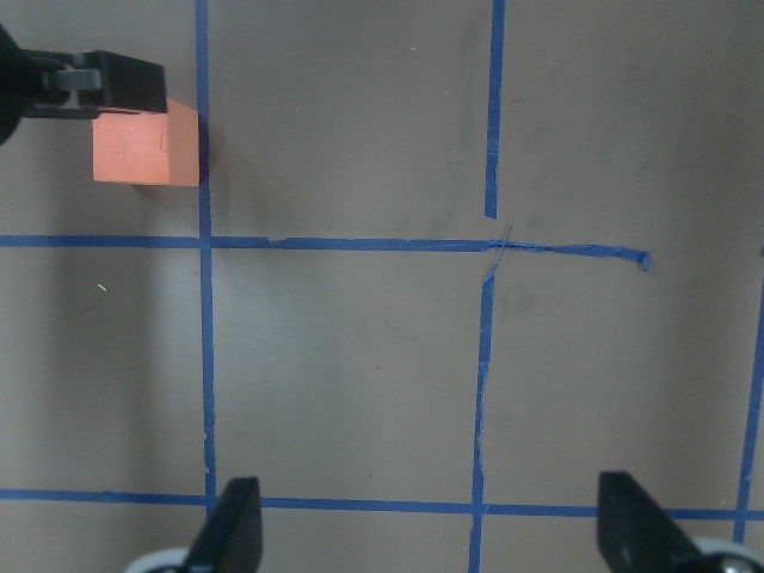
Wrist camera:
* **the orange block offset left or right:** left by 0.192 meters
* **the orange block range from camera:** 0.417 meters
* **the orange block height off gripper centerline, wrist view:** up by 0.132 meters
